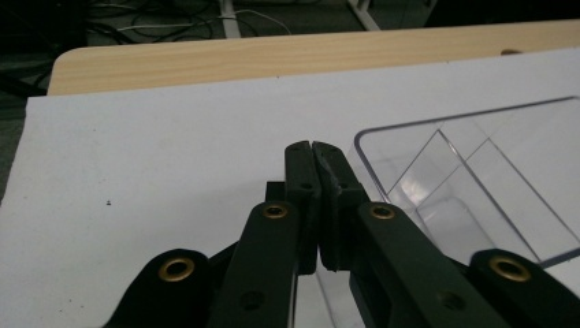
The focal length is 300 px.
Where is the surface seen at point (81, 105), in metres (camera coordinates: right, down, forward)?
(-0.164, -0.046, 0.231)

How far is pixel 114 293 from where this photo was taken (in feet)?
0.53

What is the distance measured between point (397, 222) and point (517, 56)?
408mm

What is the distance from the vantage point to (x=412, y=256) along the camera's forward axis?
6.0 cm

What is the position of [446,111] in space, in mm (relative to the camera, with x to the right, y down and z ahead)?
(150, -51, 283)

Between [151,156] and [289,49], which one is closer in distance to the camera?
[151,156]

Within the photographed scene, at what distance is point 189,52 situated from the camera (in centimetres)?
31.7

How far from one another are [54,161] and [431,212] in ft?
0.88

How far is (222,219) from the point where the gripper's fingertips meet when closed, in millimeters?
100

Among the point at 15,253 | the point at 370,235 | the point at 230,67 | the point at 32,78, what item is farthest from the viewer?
the point at 32,78

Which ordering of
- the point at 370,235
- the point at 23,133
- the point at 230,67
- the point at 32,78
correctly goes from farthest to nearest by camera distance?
the point at 32,78 > the point at 230,67 > the point at 23,133 > the point at 370,235

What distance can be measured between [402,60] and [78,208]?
356 millimetres

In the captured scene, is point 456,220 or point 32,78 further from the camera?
point 32,78

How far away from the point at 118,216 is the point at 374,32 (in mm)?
364

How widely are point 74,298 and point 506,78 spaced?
43.0 cm

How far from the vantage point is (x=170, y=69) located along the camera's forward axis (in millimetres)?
299

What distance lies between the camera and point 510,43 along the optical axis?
1.372ft

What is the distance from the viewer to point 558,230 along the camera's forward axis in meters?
0.22

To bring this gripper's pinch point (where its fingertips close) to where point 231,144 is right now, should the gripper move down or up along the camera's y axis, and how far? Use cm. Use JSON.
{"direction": "up", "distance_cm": 2.3}

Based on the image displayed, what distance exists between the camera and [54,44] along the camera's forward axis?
1.09 metres

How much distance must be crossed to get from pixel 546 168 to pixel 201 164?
0.29 m

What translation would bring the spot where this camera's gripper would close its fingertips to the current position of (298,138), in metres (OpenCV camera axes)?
(-0.003, -0.028, 0.127)

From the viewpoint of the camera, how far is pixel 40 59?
110.9 cm

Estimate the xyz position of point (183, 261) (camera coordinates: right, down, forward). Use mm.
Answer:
(-22, 20, 62)

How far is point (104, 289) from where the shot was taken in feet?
0.53

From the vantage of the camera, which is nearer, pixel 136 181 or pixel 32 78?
pixel 136 181

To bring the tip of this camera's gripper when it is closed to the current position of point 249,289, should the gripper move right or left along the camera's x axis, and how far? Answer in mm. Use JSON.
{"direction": "left", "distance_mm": 17}
